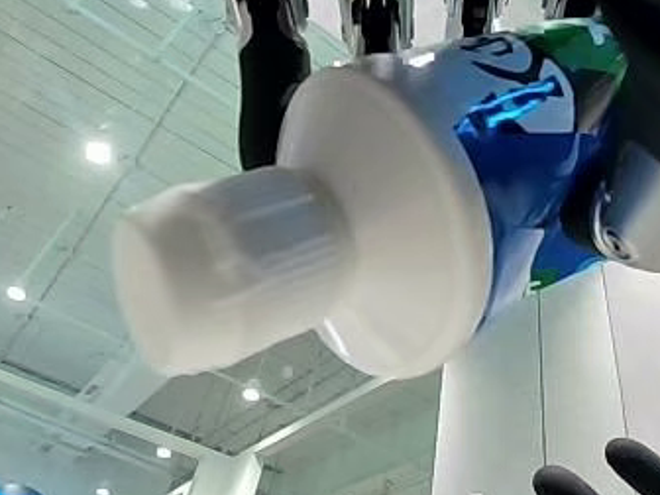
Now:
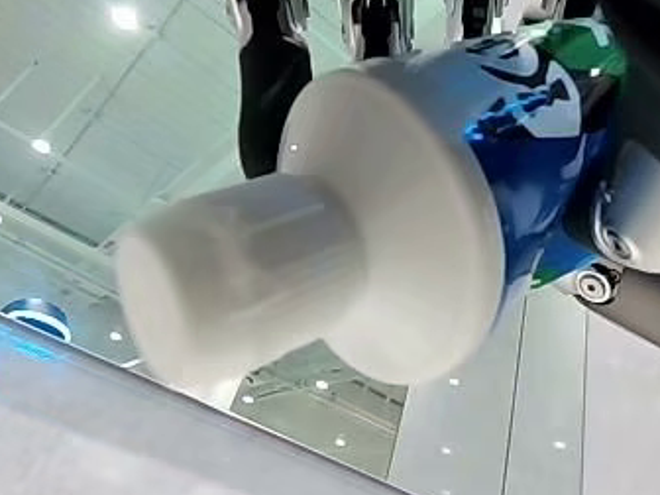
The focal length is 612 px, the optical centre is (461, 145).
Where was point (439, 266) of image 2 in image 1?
moved
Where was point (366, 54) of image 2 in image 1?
on the gripper
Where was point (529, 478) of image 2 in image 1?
out of view
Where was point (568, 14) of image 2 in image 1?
on the gripper
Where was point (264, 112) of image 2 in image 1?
on the gripper
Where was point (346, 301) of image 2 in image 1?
on the gripper
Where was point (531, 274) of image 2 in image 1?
on the gripper
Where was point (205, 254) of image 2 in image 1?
on the gripper
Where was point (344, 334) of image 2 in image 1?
on the gripper
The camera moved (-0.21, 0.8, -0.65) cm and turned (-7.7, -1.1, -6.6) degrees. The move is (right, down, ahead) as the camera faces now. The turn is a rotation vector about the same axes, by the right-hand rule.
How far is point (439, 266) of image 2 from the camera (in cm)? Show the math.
Match in image 1: it moved, so can't triangulate
Estimated depth ≈ 8.3 cm
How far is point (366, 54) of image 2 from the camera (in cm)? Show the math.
Match in image 1: it moves with the camera, so can't triangulate
Estimated depth ≈ 15.7 cm
